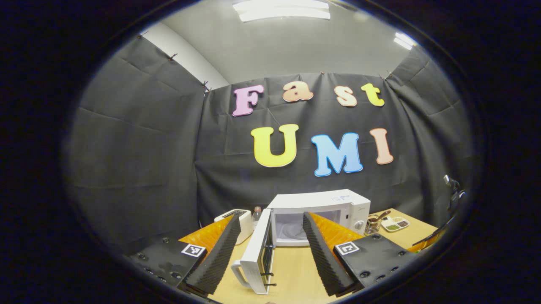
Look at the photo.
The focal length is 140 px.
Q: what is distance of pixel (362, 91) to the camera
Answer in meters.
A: 0.924 m
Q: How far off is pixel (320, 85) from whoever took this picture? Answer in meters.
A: 1.011 m
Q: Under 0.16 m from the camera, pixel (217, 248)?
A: yes
